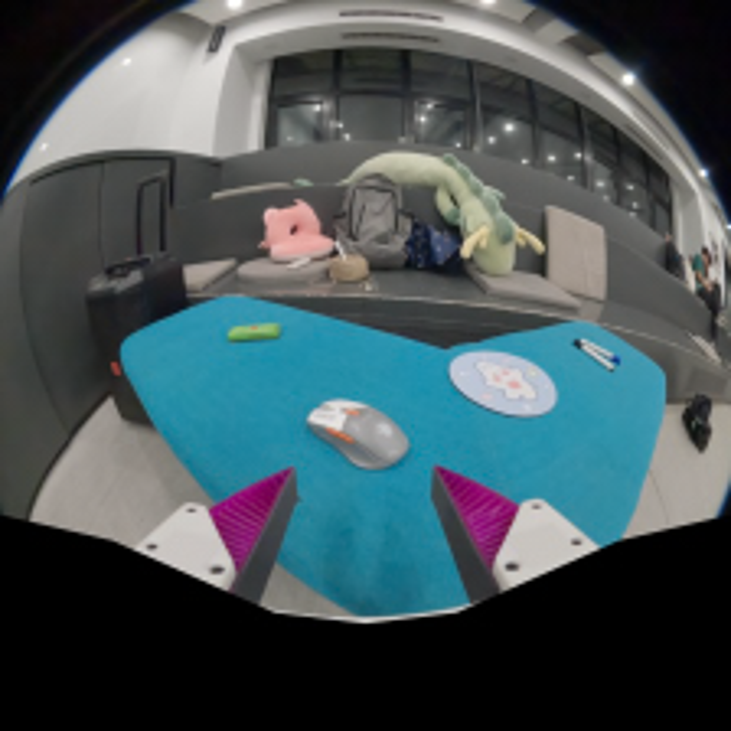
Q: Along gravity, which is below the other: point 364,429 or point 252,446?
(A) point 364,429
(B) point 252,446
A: B
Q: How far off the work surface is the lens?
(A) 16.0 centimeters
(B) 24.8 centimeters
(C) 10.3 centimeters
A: B
